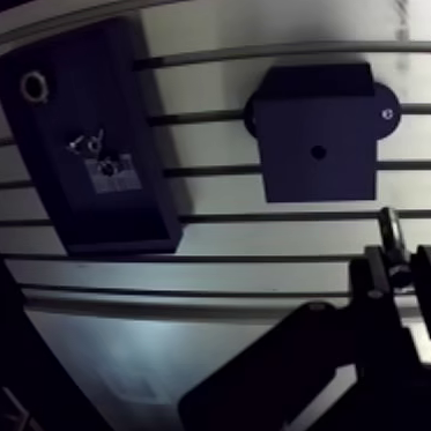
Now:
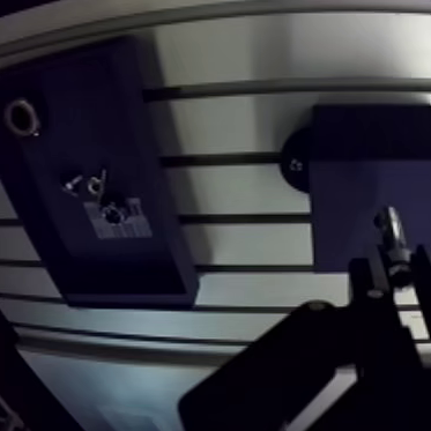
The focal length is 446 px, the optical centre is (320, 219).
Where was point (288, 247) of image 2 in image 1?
[257, 196]
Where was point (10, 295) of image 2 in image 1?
[20, 255]
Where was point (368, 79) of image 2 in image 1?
[314, 44]
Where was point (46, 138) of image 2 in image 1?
[54, 104]
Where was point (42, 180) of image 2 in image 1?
[50, 142]
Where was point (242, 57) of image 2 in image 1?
[210, 30]
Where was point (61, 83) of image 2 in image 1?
[68, 58]
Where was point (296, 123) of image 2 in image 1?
[256, 83]
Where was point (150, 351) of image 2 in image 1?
[143, 306]
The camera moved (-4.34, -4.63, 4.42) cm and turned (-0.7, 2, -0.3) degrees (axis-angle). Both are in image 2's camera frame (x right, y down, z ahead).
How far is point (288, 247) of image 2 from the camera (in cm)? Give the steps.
Match in image 1: (257, 196)
Lens distortion: small
Without the rotation = (257, 196) rotated by (0.7, -2, 0.3) degrees = (241, 190)
Disparity in y = 190 - 247 = -57 px
Pixels from centre = 190 - 219 = -29 px
Depth = (focal length · move down - pixels from centre · move ahead) / disparity = (446 · (-4.63) - (-29) · 4.42) / (-57) = (-2064.98 - (-128.18)) / (-57) = -1936.8 / (-57) = 34.0 cm
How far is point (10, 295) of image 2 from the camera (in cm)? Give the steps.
Match in image 1: (20, 255)
Lens distortion: too large to triangulate
Depth ≈ 39.3 cm
